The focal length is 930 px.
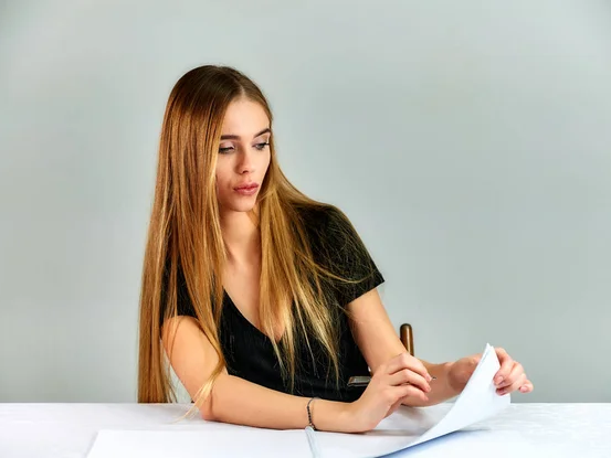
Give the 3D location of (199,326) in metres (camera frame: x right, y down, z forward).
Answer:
(-0.20, 0.19, 1.77)

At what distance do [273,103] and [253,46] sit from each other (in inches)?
7.9

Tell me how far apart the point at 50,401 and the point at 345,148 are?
4.35 feet

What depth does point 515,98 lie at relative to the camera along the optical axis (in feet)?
10.5

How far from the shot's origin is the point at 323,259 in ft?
6.40

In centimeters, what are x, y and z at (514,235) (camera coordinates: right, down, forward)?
(73, 2, 323)

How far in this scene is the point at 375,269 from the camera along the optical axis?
1958 mm

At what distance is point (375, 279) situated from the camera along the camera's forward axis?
6.40 feet

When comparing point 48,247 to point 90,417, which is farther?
point 48,247

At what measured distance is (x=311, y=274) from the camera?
1.93 metres

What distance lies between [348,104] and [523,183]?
67 cm

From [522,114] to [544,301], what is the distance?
665 millimetres

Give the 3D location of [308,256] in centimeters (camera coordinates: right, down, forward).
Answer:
(1, 6, 194)

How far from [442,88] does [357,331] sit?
1501 millimetres

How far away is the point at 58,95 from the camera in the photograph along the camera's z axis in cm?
313

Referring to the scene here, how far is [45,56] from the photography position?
3144 millimetres

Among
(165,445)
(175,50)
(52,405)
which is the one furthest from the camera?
(175,50)

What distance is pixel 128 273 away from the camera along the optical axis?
10.3ft

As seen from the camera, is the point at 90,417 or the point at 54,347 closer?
the point at 90,417

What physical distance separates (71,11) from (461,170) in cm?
144

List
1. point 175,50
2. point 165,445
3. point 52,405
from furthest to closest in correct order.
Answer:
point 175,50
point 52,405
point 165,445

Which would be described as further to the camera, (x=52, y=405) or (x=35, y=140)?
(x=35, y=140)

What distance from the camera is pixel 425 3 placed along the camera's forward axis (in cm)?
318
